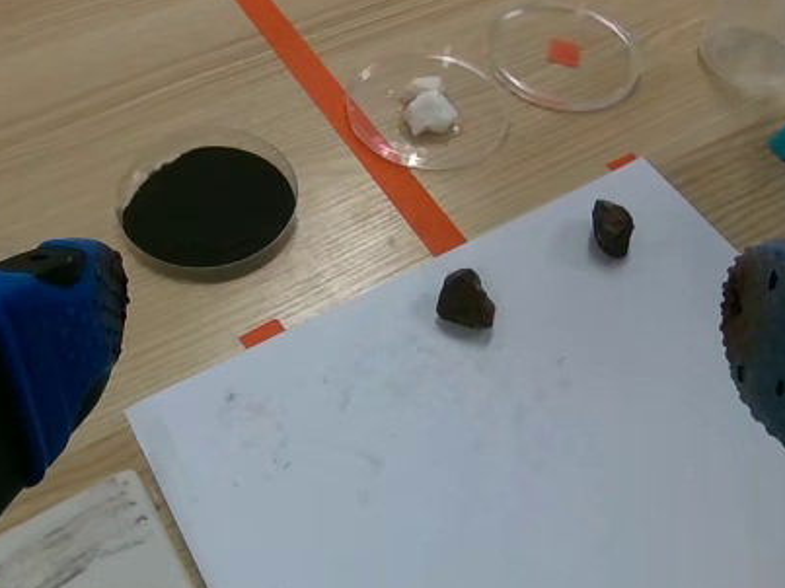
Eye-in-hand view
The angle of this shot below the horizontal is 57 degrees.
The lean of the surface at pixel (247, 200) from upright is 88 degrees.
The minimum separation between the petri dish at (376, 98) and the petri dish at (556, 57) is 9 mm.
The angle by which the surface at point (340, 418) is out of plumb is 89 degrees.
